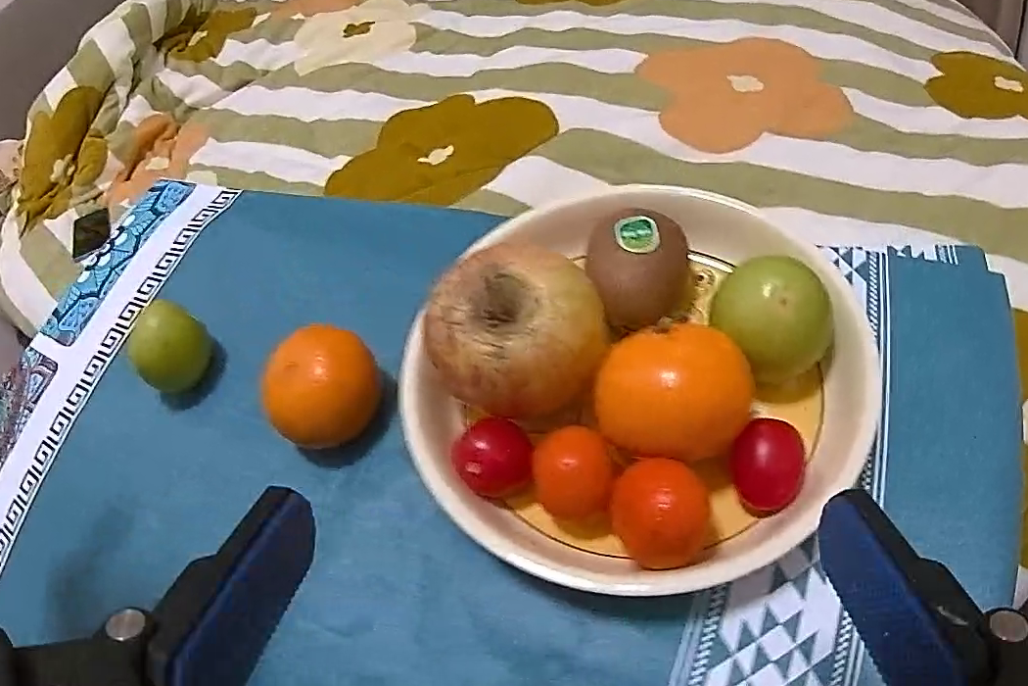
- From the camera's view, is it untrue that the apple is not to the left of the green fruit at [170, 345]?
- no
- Coming at the green fruit at [170, 345] from the same side as the kiwi: is that the right or left in the camera image?
- right
